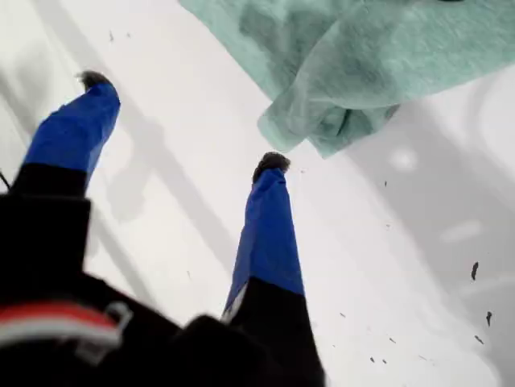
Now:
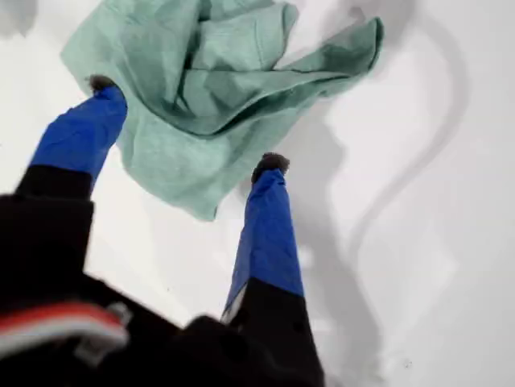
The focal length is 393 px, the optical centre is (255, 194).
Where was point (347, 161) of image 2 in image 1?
out of view
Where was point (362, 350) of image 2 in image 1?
out of view
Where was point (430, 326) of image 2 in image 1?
out of view
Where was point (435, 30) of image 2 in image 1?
out of view
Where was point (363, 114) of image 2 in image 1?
out of view
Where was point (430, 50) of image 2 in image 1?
out of view
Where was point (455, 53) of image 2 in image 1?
out of view
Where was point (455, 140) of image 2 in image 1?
out of view
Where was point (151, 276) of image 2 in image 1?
[354, 183]
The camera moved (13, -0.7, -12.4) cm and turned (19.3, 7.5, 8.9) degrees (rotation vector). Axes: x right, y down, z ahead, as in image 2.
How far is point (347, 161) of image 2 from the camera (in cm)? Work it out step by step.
In image 1: out of view, so can't triangulate
Estimated depth ≈ 26.4 cm
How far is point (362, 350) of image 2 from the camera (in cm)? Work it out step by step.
In image 1: out of view, so can't triangulate
Estimated depth ≈ 29.2 cm
